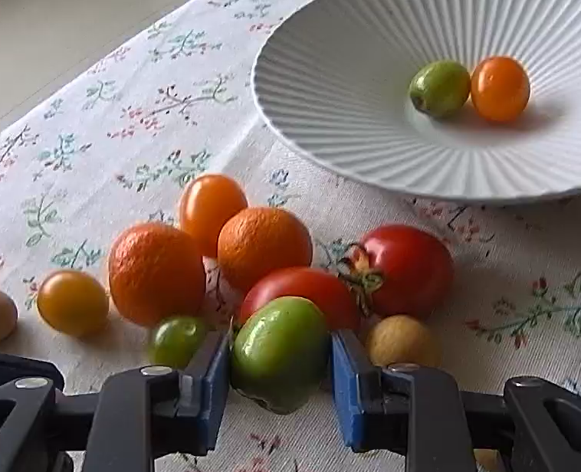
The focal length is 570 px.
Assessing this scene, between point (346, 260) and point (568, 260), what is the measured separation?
0.09 meters

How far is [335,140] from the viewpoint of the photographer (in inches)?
9.23

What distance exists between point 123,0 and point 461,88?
1.33 meters

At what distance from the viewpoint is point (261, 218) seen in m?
0.21

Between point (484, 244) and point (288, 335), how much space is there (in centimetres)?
11.7

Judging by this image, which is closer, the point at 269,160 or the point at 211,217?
the point at 211,217

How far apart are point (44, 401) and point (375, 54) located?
0.26 meters

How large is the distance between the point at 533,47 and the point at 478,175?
0.400 feet

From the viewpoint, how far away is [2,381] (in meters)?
0.17

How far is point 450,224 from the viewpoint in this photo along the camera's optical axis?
23.6 centimetres

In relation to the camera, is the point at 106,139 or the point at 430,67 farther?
the point at 106,139

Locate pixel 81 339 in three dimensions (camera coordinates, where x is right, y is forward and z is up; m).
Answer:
(-0.088, 0.228, -0.044)

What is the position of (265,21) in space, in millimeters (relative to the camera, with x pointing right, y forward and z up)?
(-18, 396, 156)

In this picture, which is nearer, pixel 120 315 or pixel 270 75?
pixel 120 315

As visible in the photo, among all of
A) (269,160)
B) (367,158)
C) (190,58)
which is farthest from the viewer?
(190,58)

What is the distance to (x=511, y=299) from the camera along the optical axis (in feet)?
0.66

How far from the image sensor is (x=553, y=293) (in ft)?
0.66

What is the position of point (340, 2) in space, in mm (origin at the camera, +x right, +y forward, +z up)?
(30, 311, 135)

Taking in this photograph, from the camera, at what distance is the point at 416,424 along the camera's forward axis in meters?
0.08

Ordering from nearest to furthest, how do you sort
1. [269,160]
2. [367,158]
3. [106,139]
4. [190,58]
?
[367,158]
[269,160]
[106,139]
[190,58]

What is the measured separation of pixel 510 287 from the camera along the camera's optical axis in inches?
8.14

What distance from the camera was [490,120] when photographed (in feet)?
0.84
